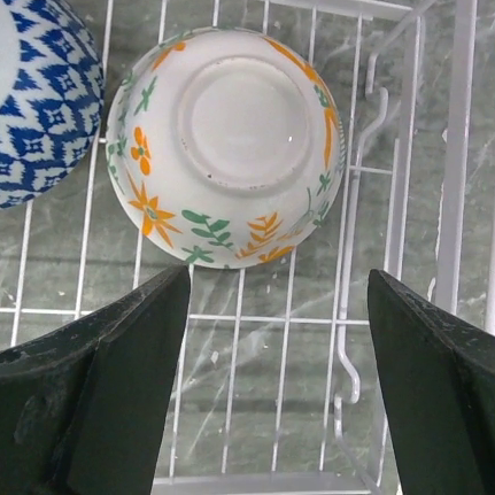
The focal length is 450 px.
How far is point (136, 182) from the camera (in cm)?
18.6
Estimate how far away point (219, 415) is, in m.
0.27
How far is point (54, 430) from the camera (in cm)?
6.5
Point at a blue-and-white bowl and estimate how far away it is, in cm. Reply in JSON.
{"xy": [10, 76], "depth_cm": 16.3}
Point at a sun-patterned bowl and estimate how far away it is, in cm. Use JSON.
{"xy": [227, 145], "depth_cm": 17.0}
